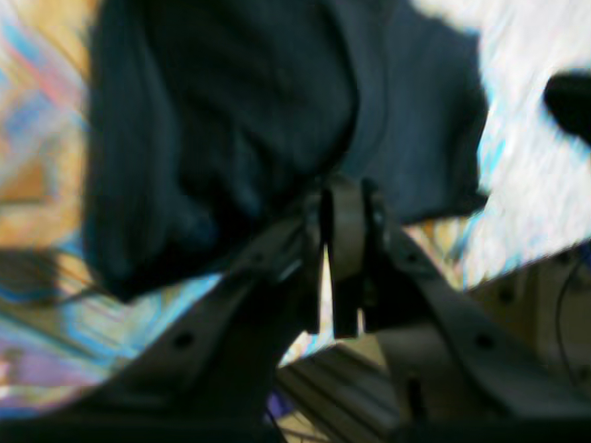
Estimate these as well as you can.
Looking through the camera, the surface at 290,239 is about 0.093 metres away.
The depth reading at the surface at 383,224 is 0.093 metres.
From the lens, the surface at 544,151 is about 0.401 metres away.
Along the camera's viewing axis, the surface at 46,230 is 0.156 metres out.
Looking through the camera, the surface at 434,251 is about 0.289 metres away.
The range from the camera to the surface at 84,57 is 0.160 metres.
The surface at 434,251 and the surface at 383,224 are 0.219 metres apart.
